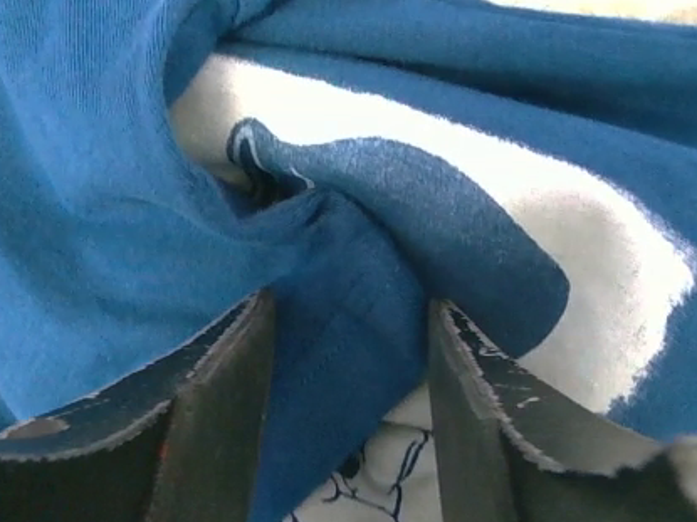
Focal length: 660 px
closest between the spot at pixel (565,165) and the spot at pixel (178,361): the spot at pixel (178,361)
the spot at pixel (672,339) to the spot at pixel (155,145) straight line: 11.1 centimetres
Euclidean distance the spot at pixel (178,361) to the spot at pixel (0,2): 8.3 centimetres
